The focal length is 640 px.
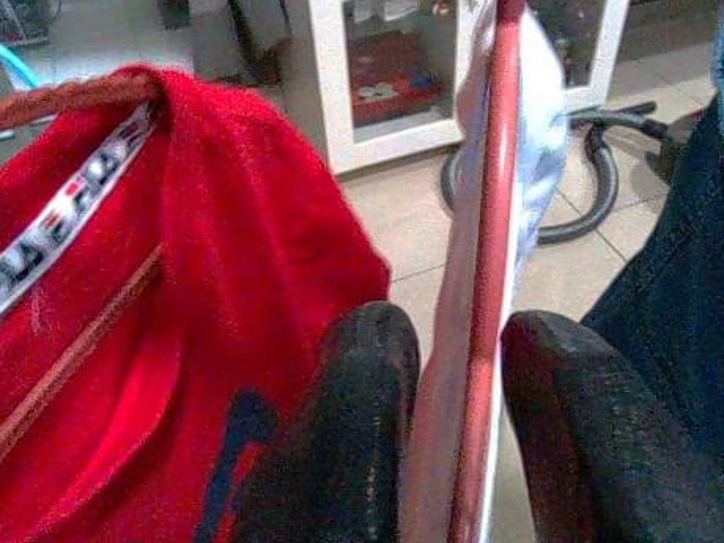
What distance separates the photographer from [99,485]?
252 mm

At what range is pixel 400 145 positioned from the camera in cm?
121.7

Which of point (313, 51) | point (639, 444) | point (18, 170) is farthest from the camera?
point (313, 51)

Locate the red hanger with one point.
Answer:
(491, 240)

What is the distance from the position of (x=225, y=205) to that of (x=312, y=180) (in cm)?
3.7

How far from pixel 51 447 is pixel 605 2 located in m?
1.133

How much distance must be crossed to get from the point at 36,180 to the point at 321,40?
32.66 inches

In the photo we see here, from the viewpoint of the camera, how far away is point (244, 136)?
0.258 meters

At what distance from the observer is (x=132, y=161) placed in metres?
0.264

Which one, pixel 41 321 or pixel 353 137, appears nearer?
pixel 41 321

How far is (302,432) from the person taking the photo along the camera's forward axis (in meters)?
0.068

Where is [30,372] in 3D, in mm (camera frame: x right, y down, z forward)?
(-124, 38, 250)

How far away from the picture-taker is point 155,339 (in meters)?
0.275

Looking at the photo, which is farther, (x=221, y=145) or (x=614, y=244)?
(x=614, y=244)

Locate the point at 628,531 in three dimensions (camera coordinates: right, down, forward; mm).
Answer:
(24, 24, 57)

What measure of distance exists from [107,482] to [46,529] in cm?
2.5

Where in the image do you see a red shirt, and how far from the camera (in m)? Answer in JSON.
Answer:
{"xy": [199, 367], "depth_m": 0.275}

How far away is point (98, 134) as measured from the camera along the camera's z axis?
261mm

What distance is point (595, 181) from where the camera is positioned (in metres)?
1.179
